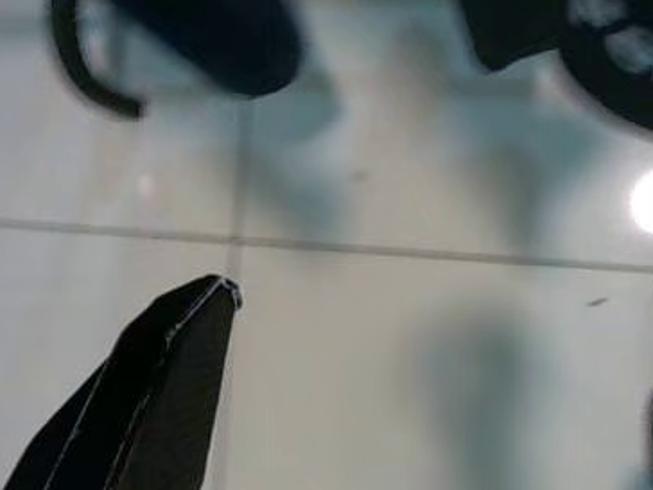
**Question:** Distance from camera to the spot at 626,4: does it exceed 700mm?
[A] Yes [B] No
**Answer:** [B] No

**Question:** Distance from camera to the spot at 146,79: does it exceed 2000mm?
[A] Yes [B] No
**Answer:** [B] No

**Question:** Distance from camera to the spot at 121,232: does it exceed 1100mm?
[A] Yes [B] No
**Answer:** [B] No

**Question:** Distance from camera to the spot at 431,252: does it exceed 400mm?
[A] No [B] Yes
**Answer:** [B] Yes

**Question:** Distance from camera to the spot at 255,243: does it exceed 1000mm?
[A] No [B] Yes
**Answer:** [A] No

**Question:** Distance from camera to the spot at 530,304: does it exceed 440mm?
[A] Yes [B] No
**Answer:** [A] Yes

